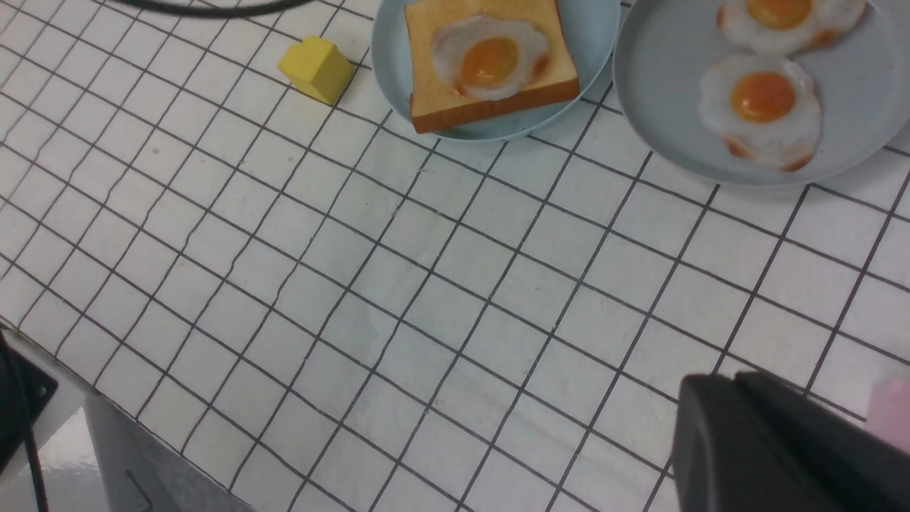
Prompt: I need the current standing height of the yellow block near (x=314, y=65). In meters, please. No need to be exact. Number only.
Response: 0.03

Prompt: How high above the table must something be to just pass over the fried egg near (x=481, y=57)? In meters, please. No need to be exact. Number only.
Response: 0.04

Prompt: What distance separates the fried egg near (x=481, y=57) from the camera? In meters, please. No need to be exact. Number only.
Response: 0.45

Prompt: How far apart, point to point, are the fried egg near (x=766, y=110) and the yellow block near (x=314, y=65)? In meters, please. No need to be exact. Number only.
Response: 0.32

